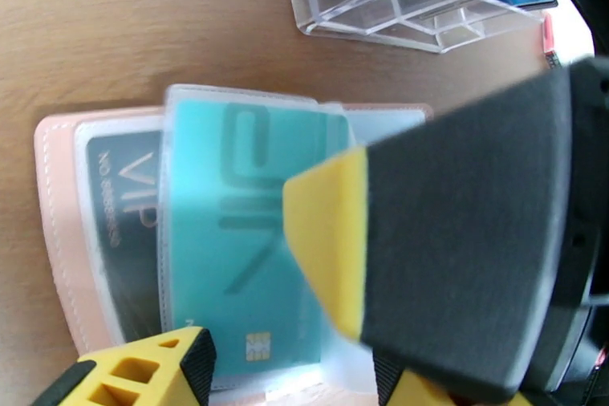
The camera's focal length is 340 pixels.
Is the teal plastic credit card at 230,278 sitting left or right of the dark card at 121,160 in the photo?
Answer: right
On the screen, to get to the teal plastic credit card at 230,278, which vertical direction does the dark card at 121,160 need to take?
Answer: down
